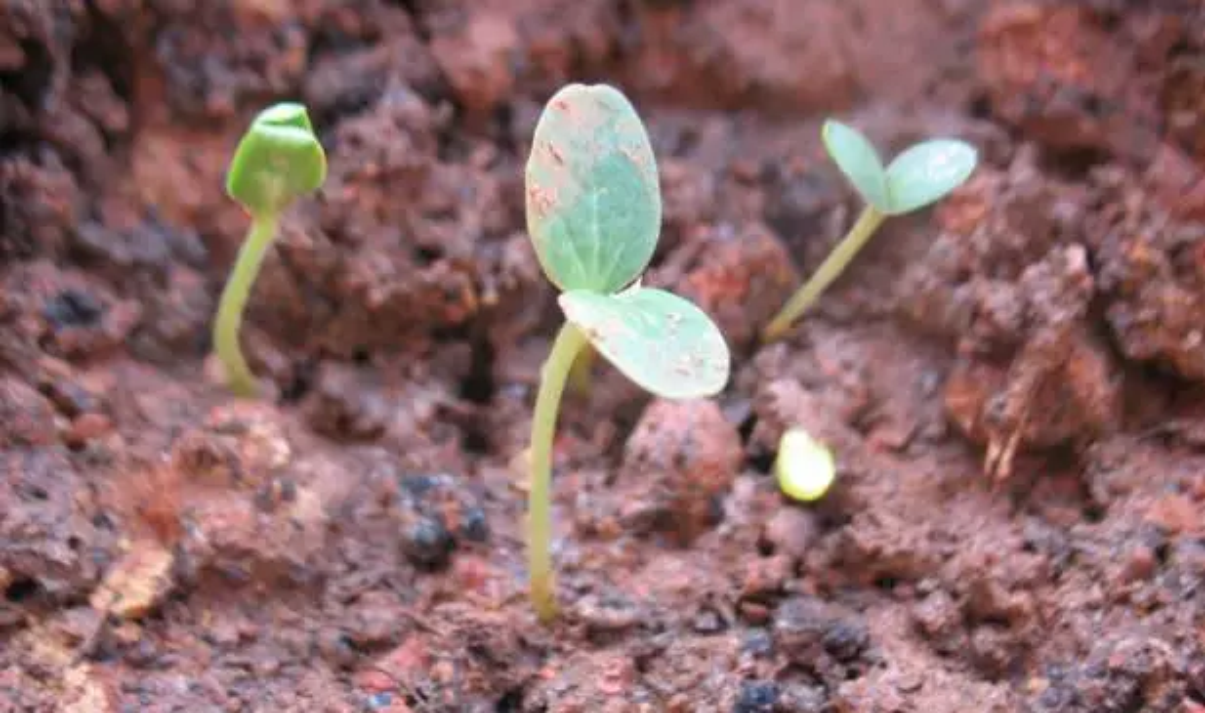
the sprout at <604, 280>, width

Close to 0.8 in.

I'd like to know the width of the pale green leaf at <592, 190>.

Around 0.6 in across.

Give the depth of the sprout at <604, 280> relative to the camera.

The sprout at <604, 280> sits about 9.6 in away.

